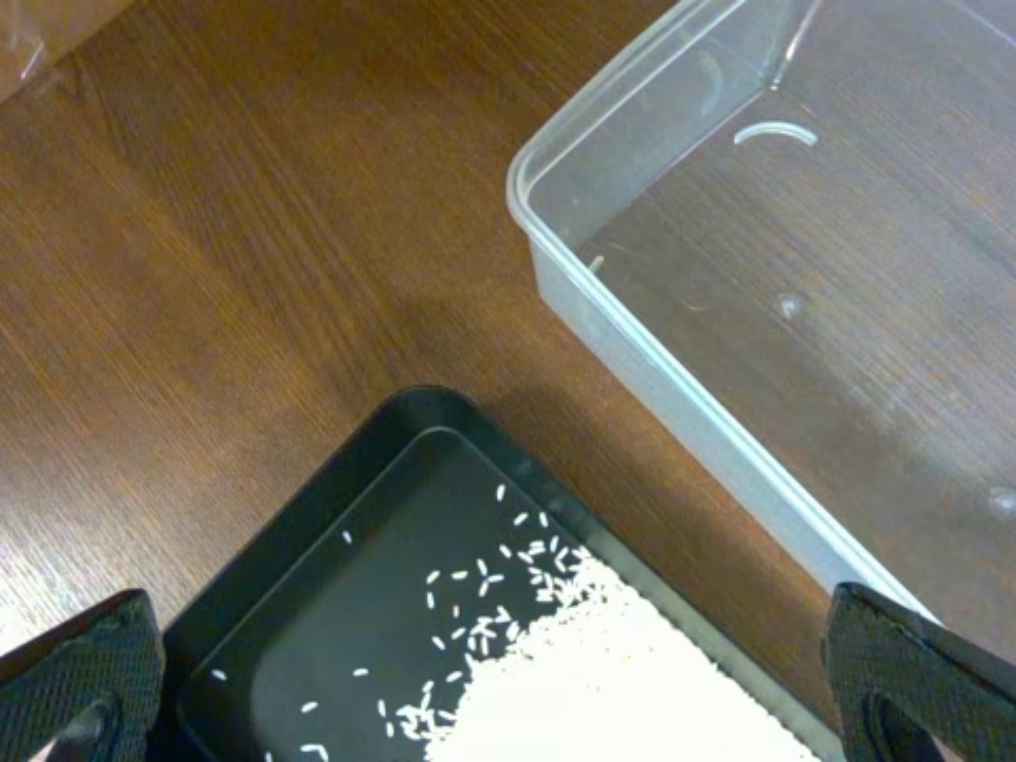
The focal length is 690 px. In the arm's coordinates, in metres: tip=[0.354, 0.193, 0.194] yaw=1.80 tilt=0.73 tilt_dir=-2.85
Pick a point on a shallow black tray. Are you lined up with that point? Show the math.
Shallow black tray: pixel (310, 612)
Spot straight below the gripper: (522, 589)
Offset right in the image ≈ -0.090 m
Offset up in the image ≈ -0.011 m
Image right, in the arm's axes = (cos(yaw), sin(yaw)) = (cos(1.80), sin(1.80)) = (-0.227, 0.974)
Image up, in the arm's axes = (-sin(yaw), cos(yaw)) = (-0.974, -0.227)
Move = offset right × image right + offset up × image up = -0.090 × (-0.227, 0.974) + (-0.011) × (-0.974, -0.227) = (0.031, -0.085) m
New position = tip + move = (0.354, 0.193) + (0.031, -0.085) = (0.385, 0.108) m
Length of the move = √(0.031² + (-0.085)²) = 0.090 m
Lined up (within 0.02 m)? 0.090 ≥ 0.02, so no
